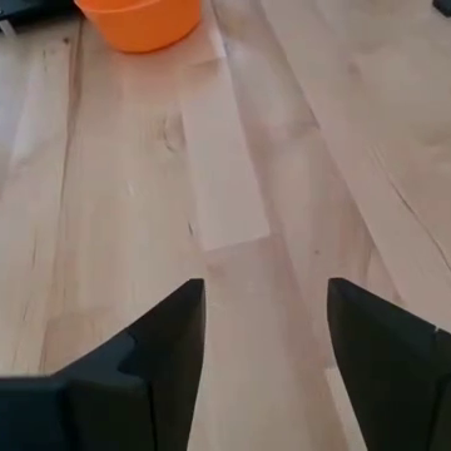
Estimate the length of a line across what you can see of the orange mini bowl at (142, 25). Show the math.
Physical size ≈ 8.9 cm
Edge pixels: (97, 26), (196, 26)
Size in pixels = 196 - 97 = 99 px
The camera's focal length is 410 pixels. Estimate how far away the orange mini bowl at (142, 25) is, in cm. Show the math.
Depth = focal length × physical size / size in pixels = 410 × 8.9 / 99 = 36.9 cm
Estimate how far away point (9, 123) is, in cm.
34.9
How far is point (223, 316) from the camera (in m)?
0.211
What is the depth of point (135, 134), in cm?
30.9
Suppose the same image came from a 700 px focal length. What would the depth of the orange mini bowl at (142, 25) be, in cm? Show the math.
Depth = focal length × physical size / size in pixels = 700 × 8.9 / 99 = 62.9 cm
